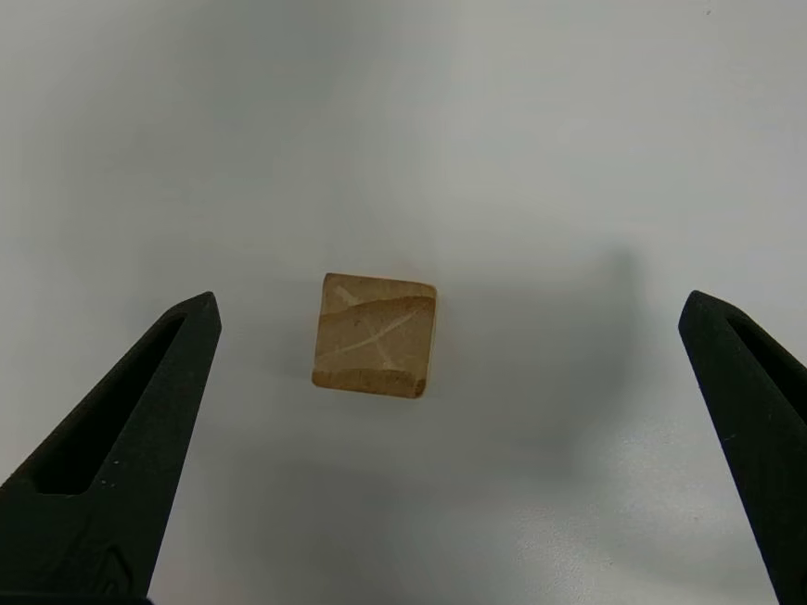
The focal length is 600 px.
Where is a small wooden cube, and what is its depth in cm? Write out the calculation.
Pixel: (377, 318)
Endpoints: (318, 328), (432, 342)
Size in the image = √((432 - 318)² + (342 - 328)²) = 115 px
True size ≈ 2.4 cm
Distance = focal length · true size / size in the image = 600 · 2.4 / 115 = 12.5 cm
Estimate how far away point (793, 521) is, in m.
0.080
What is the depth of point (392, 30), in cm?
16.3
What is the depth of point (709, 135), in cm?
15.5
